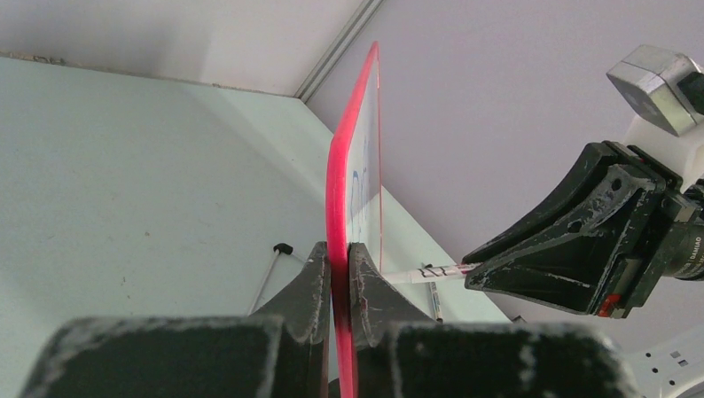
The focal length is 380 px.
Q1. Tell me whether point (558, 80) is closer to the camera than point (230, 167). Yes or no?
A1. no

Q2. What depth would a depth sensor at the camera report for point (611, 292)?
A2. 9.2 inches

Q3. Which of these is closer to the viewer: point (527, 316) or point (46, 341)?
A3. point (46, 341)

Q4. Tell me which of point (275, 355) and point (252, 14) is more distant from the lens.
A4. point (252, 14)

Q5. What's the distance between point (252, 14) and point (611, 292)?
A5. 24.7 inches

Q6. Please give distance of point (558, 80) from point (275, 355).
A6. 32.8 inches

